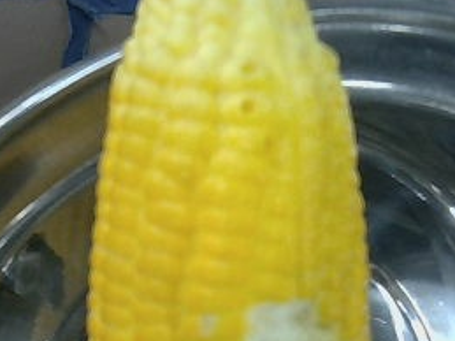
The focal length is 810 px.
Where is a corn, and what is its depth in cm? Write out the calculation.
Position in the image: (229, 322)
Edge pixels: (92, 251), (364, 245)
Size in pixels = √((364 - 92)² + (251 - 245)²) = 272 px
Physical size ≈ 4.6 cm
Distance from the camera = focal length · physical size / size in pixels = 810 · 4.6 / 272 = 13.7 cm
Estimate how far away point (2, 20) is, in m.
0.26
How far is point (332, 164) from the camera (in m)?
0.13
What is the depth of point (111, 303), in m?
0.14
